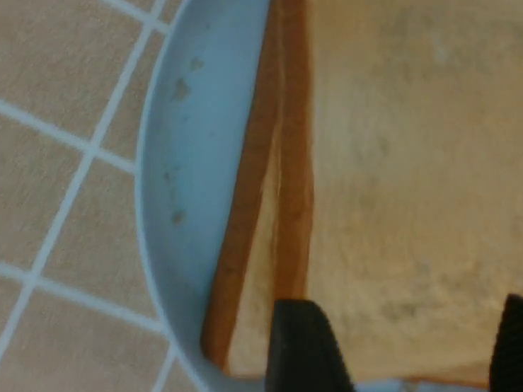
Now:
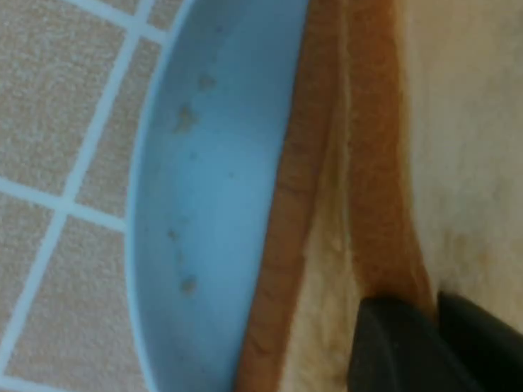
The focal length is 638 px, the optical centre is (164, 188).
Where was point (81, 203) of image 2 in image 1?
[104, 148]
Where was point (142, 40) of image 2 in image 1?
[154, 31]
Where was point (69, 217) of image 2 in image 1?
[94, 158]
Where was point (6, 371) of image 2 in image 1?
[42, 274]
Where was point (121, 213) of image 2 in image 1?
[132, 158]
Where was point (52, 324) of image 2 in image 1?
[78, 239]
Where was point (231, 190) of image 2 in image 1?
[214, 147]
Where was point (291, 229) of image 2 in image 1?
[258, 173]
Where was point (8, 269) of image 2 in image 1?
[50, 194]
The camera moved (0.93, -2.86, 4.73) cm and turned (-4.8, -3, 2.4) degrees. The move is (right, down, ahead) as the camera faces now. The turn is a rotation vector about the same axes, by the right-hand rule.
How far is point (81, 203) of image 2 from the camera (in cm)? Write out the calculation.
In image 1: (104, 148)
Lens distortion: small
With the camera's turn undone = (104, 148) rotated by (4.8, 3, -2.4) degrees = (134, 96)
Parallax in y = 96 − 203 = -107 px
Pixels from centre = 96 − 188 = -92 px
Depth = (focal length × move down − pixels from centre × move ahead) / parallax = (638 × (-2.86) − (-92) × 4.73) / (-107) = (-1824.68 − (-435.16)) / (-107) = -1389.52 / (-107) = 13.0 cm
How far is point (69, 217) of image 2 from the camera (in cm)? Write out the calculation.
In image 1: (94, 158)
Lens distortion: small
With the camera's turn undone = (94, 158) rotated by (4.8, 3, -2.4) degrees = (125, 107)
Parallax in y = 107 − 217 = -110 px
Pixels from centre = 107 − 188 = -81 px
Depth = (focal length × move down − pixels from centre × move ahead) / parallax = (638 × (-2.86) − (-81) × 4.73) / (-110) = (-1824.68 − (-383.13)) / (-110) = -1441.55 / (-110) = 13.1 cm
